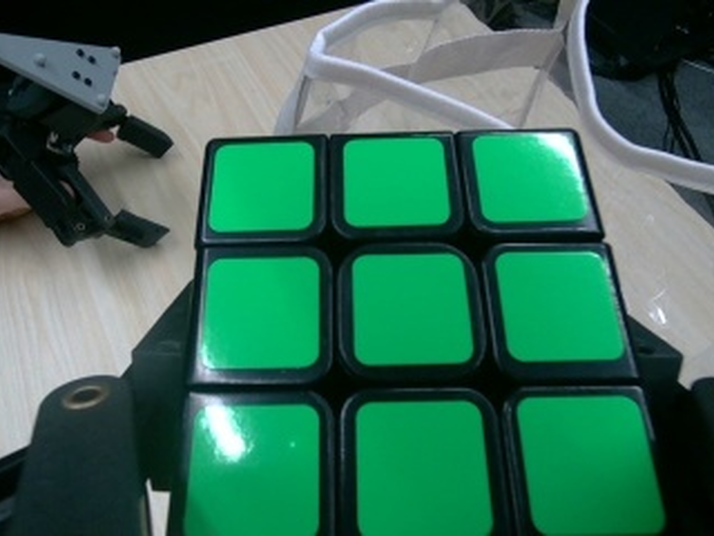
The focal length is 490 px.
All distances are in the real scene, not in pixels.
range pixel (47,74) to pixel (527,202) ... 0.298 metres
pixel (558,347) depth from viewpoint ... 0.063 metres
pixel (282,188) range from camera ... 0.070 metres
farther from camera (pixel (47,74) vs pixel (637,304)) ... pixel (637,304)
